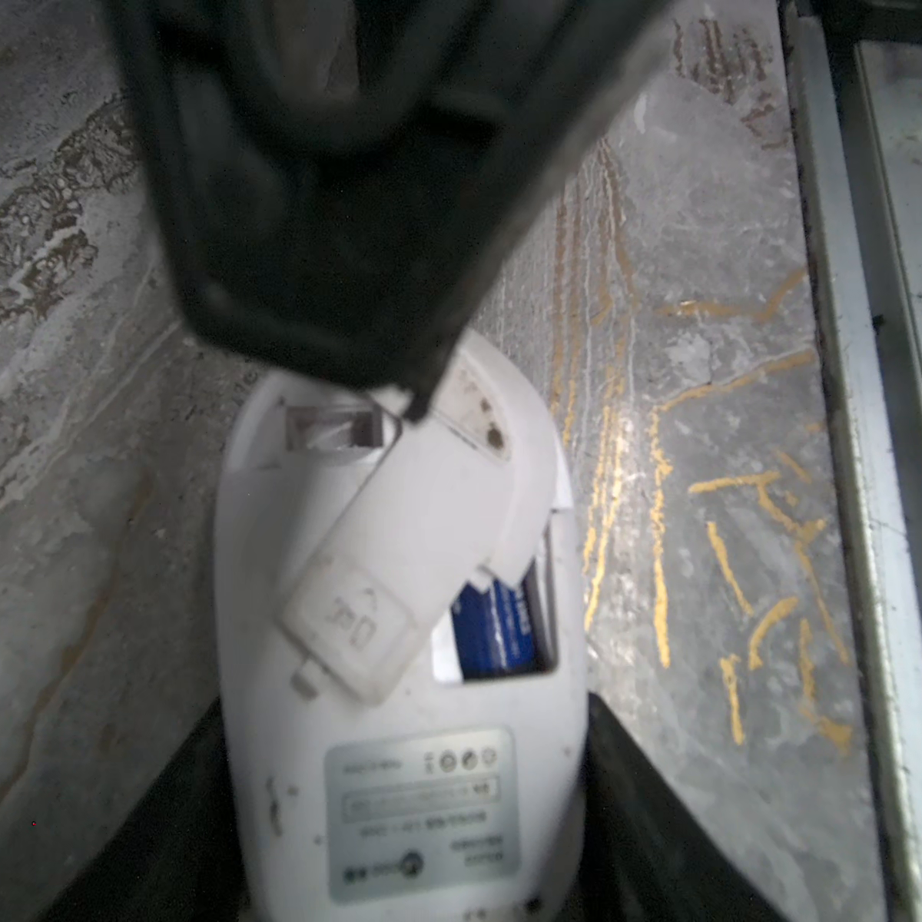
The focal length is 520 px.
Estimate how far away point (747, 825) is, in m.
0.095
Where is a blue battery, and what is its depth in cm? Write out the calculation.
Location: (488, 616)
Opposite edges: (455, 636), (531, 622)
Span in the image = √((531 - 455)² + (636 - 622)²) = 77 px
Real span ≈ 1.2 cm
Depth = focal length × real span / span in the image = 520 × 1.2 / 77 = 8.1 cm
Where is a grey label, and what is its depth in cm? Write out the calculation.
Location: (422, 798)
Opposite edges: (327, 825), (516, 803)
Span in the image = √((516 - 327)² + (825 - 803)²) = 190 px
Real span ≈ 2.7 cm
Depth = focal length × real span / span in the image = 520 × 2.7 / 190 = 7.4 cm
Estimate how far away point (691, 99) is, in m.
0.151
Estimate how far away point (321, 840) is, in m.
0.070
